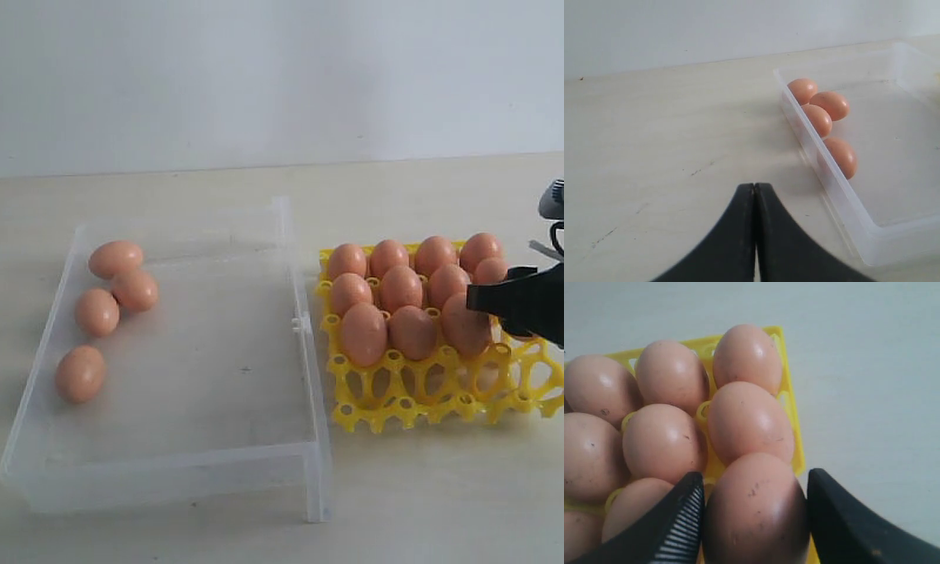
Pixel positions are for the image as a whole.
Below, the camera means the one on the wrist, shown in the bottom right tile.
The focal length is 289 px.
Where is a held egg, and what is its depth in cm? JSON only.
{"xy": [755, 516], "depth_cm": 9.3}
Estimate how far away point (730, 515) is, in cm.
9.5
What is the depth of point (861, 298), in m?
0.256
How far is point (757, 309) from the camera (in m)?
0.274
